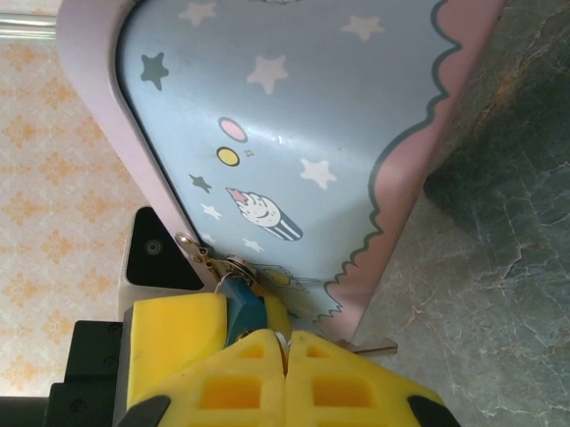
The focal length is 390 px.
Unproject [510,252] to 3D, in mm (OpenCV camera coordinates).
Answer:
(103, 18, 174)

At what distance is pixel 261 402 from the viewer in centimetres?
6.3

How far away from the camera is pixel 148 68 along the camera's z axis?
7.7 cm

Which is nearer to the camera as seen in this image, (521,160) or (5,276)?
(521,160)

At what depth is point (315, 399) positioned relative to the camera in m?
0.071

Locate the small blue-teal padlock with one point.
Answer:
(245, 308)

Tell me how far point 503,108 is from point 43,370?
0.791m

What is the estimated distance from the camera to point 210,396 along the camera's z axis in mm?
72

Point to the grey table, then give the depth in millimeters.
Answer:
[520,271], 169 millimeters

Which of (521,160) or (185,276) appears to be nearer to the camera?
(521,160)

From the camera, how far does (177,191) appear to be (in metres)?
0.111

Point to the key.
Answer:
(374, 347)

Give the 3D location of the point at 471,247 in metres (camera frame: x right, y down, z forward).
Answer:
(0.098, 0.018, 0.201)

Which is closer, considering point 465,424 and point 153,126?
point 153,126

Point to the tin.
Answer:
(294, 124)

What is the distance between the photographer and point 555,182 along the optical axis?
14.9 cm

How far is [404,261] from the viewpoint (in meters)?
0.271

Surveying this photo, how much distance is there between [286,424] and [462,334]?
0.608 feet

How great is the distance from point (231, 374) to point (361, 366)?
2.5cm

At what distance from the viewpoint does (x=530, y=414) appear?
16.8 centimetres

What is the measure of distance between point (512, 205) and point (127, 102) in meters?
0.164
